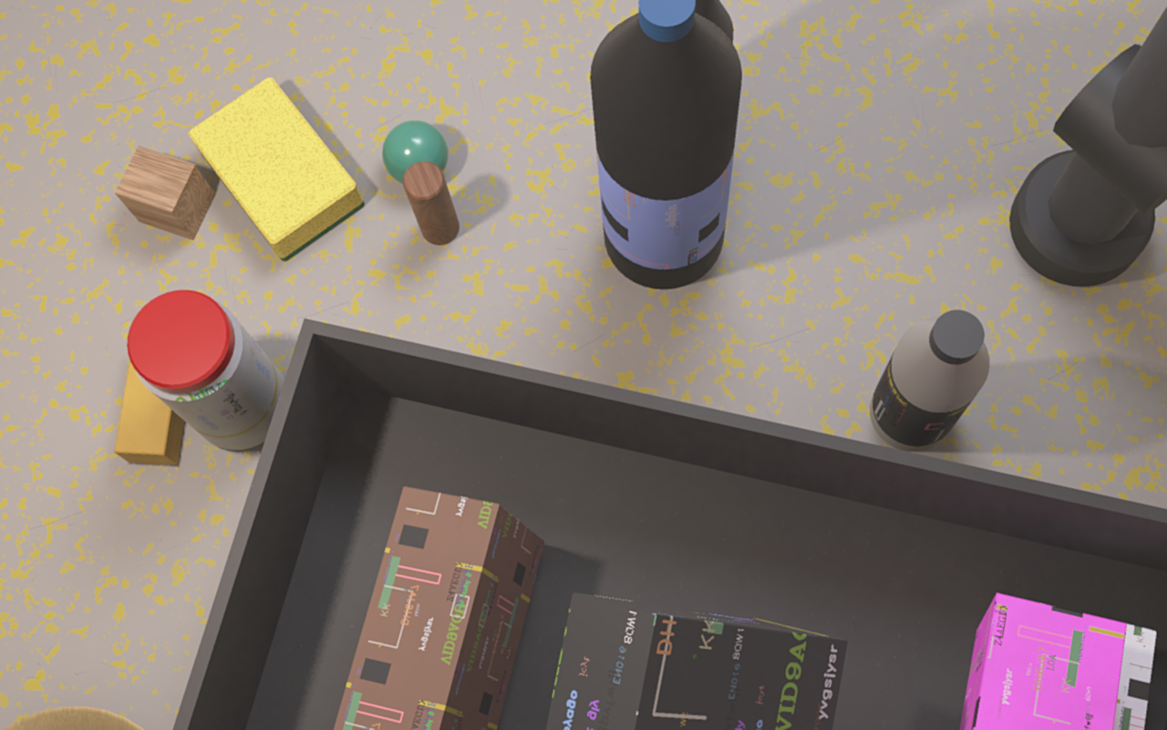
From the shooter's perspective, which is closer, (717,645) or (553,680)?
(717,645)

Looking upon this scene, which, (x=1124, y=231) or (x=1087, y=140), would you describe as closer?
(x=1087, y=140)

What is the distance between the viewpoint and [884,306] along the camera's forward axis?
3.386 ft

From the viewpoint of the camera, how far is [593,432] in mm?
982

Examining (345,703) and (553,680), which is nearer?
(345,703)

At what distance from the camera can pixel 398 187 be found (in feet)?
3.540

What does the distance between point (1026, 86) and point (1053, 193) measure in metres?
0.121

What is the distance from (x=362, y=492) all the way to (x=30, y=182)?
1.180 feet

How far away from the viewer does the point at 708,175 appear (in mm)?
882

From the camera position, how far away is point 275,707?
96.3 centimetres

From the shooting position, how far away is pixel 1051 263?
1.006m

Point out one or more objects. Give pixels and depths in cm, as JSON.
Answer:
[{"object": "ball", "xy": [413, 148], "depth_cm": 103.6}, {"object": "cylinder", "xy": [431, 203], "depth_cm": 99.2}]

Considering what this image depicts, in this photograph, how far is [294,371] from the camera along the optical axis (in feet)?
2.988

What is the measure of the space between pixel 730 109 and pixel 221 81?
18.45 inches

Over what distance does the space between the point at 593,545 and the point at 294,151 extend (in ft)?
1.176

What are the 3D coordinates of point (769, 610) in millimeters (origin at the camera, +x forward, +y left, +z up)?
(967, -125, -164)

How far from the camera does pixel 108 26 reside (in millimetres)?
1134

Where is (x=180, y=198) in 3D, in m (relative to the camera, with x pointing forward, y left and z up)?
(1.032, 0.287, 0.119)
